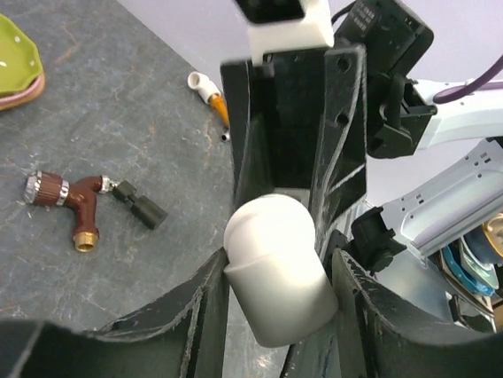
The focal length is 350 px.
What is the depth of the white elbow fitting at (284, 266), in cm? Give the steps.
Actual size ≈ 3.3 cm
Edge pixels: (230, 284), (317, 257)
Size in the image = sqrt((317 - 230)^2 + (284 - 257)^2) = 91 px
Depth = focal length * actual size / size in the image = 350 * 3.3 / 91 = 12.7 cm
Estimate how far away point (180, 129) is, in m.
0.621
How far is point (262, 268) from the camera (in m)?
0.118
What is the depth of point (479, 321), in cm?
86.0
